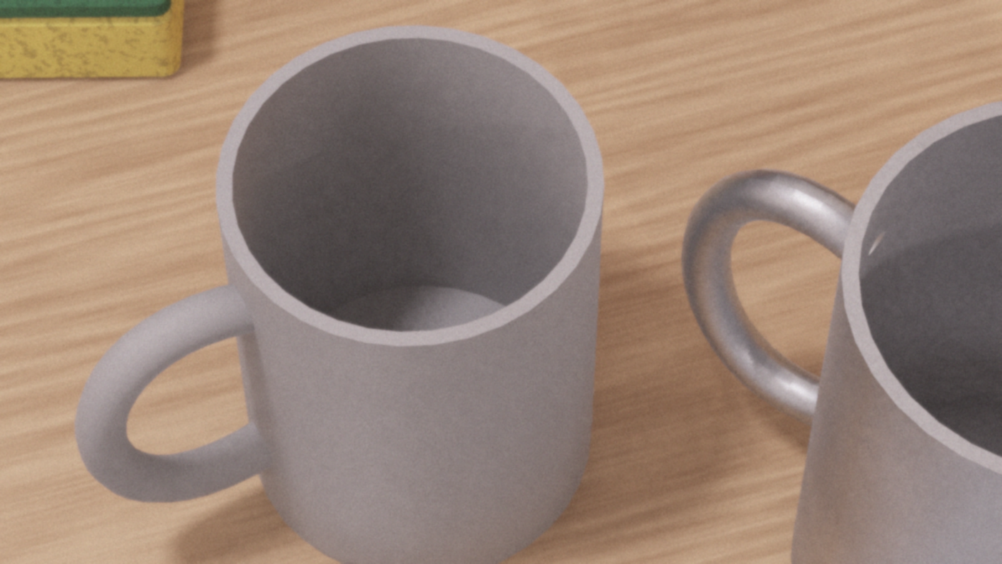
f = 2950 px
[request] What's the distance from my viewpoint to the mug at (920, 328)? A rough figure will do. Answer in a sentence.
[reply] From where the picture was taken, the mug at (920, 328) is about 60 cm away.
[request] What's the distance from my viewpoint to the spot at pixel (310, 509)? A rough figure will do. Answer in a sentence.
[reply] From where the picture was taken, the spot at pixel (310, 509) is about 60 cm away.
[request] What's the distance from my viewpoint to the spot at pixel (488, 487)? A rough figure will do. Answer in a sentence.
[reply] From where the picture was taken, the spot at pixel (488, 487) is about 59 cm away.
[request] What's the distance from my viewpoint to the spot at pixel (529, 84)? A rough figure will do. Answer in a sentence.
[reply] From where the picture was taken, the spot at pixel (529, 84) is about 57 cm away.
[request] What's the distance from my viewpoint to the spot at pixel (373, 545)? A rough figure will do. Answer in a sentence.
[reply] From where the picture was taken, the spot at pixel (373, 545) is about 60 cm away.
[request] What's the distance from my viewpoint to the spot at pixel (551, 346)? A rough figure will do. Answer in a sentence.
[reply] From where the picture was taken, the spot at pixel (551, 346) is about 56 cm away.
